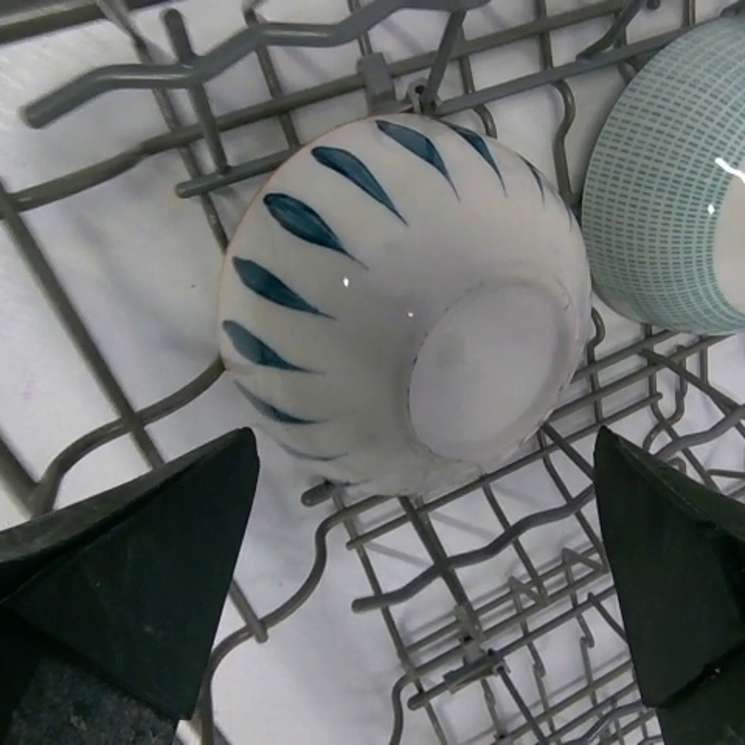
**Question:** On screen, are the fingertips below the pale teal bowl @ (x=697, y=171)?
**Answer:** Yes.

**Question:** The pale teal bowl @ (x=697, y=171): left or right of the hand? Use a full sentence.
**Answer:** Aligning the TCP with the pale teal bowl @ (x=697, y=171) requires a shift to the right.

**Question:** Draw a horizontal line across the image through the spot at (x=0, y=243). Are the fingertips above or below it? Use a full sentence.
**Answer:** In the image, the fingertips are below the spot at (x=0, y=243).

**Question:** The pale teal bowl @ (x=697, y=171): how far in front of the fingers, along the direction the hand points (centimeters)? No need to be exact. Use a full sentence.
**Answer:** The approach depth from the fingertips to the pale teal bowl @ (x=697, y=171) is about 8 cm.

